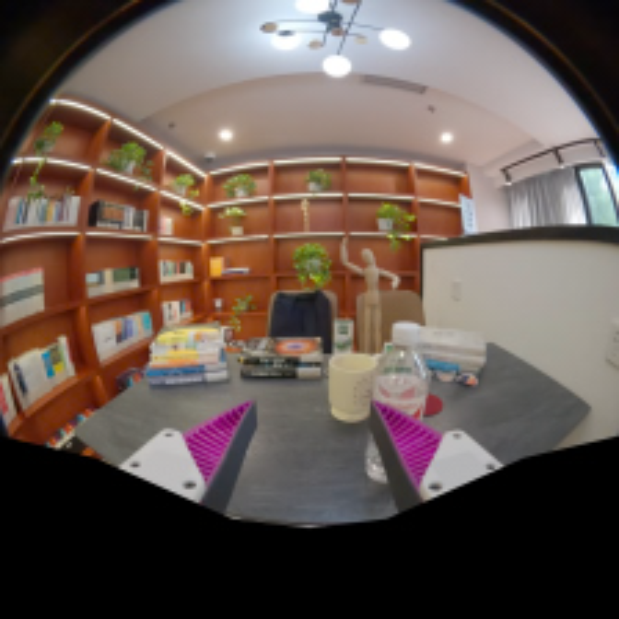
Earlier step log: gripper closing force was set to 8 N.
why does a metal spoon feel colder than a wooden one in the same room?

Metal conducts heat away from your hand faster than wood does.

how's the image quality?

Well lit, but low-res and a bit soft, with fisheye distortion

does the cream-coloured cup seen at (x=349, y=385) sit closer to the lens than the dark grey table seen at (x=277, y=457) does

No

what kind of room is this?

It looks like a study or library-style room with wooden shelves of books and plants.

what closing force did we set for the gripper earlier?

The gripper closing force was set to 8 N.

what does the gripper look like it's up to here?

It looks to be lining up with the plastic bottle, probably to grasp it.

